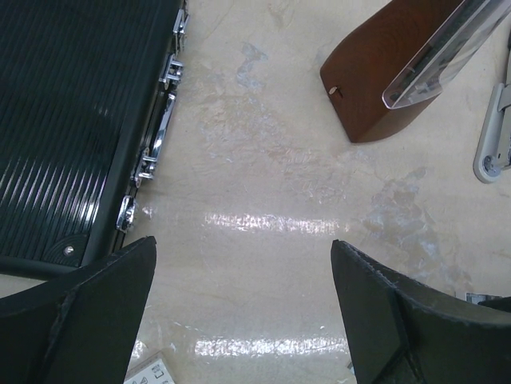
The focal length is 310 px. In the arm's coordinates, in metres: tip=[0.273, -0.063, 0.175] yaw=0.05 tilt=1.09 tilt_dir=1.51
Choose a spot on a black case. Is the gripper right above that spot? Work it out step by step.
Black case: at (85, 66)
Where the gripper would land: (214, 258)
Offset right in the image: about -0.115 m
Offset up in the image: about 0.149 m
Image right, in the arm's axes = (cos(yaw), sin(yaw)) = (cos(0.05), sin(0.05)) = (0.999, 0.050)
Image up, in the arm's axes = (-sin(yaw), cos(yaw)) = (-0.050, 0.999)
Move = offset right * image right + offset up * image up = -0.115 * (0.999, 0.050) + 0.149 * (-0.050, 0.999) = (-0.122, 0.143) m
New position = tip + move = (0.273, -0.063) + (-0.122, 0.143) = (0.151, 0.080) m
Length of the move = sqrt((-0.122)^2 + 0.143^2) = 0.188 m
Lined up (within 0.02 m)? 0.188 >= 0.02, so no
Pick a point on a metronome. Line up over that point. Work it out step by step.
Metronome: at (386, 72)
Where the gripper would land: (214, 258)
Offset right in the image: about 0.145 m
Offset up in the image: about 0.167 m
Image right, in the arm's axes = (cos(yaw), sin(yaw)) = (cos(0.05), sin(0.05)) = (0.999, 0.050)
Image up, in the arm's axes = (-sin(yaw), cos(yaw)) = (-0.050, 0.999)
Move = offset right * image right + offset up * image up = 0.145 * (0.999, 0.050) + 0.167 * (-0.050, 0.999) = (0.137, 0.174) m
New position = tip + move = (0.273, -0.063) + (0.137, 0.174) = (0.410, 0.111) m
Length of the move = sqrt(0.137^2 + 0.174^2) = 0.221 m
Lined up to begin with (within 0.02 m)? 0.221 >= 0.02, so no
